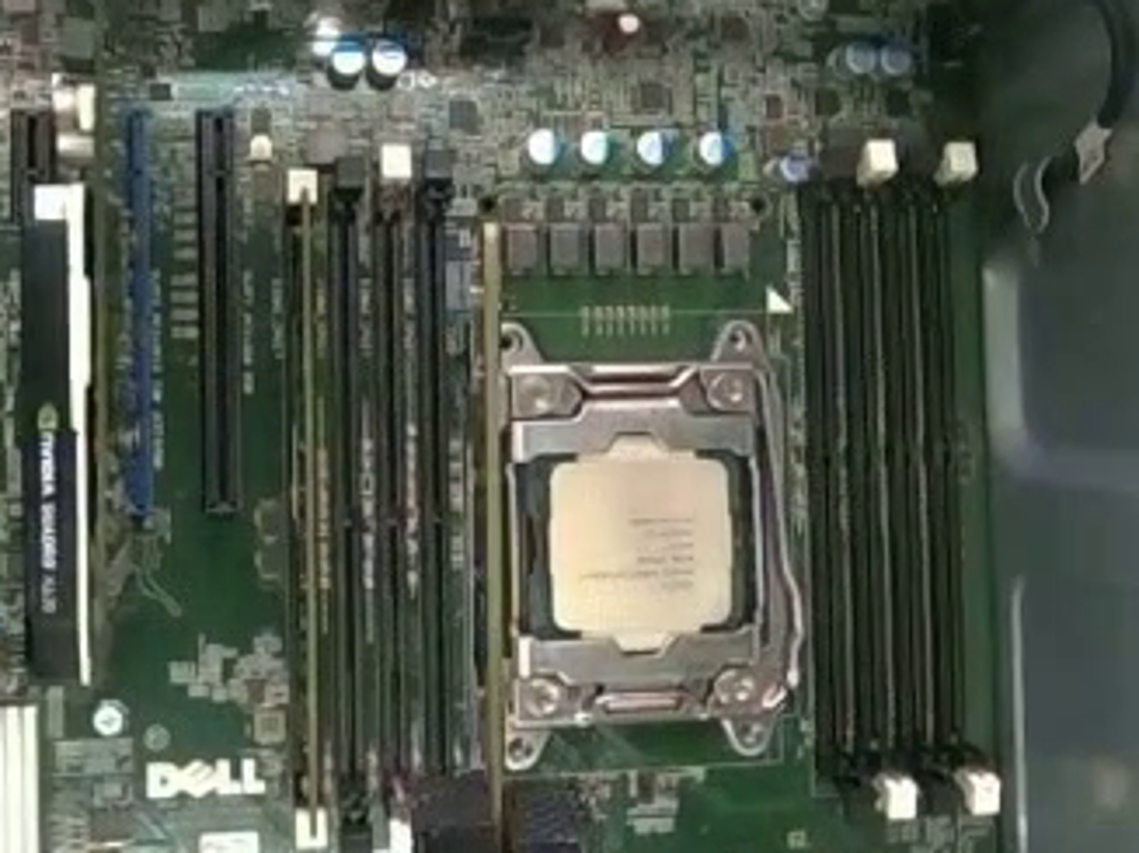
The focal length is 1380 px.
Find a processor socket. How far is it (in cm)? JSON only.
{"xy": [660, 600], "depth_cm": 31.9}
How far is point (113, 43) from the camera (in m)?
0.26
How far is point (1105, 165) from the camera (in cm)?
29.9
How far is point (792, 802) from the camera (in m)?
0.33
